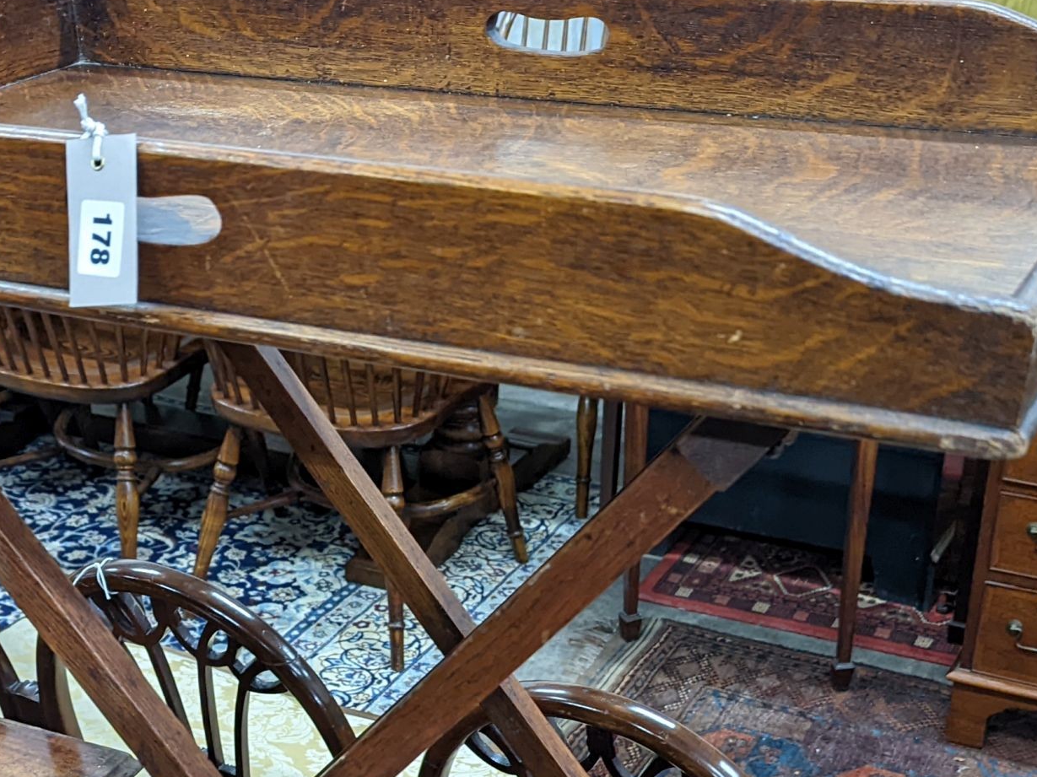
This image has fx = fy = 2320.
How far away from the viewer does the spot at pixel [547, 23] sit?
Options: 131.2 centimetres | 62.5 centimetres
131.2 centimetres
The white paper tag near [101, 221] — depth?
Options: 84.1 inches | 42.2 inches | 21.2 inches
42.2 inches
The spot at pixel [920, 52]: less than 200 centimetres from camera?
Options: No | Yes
Yes
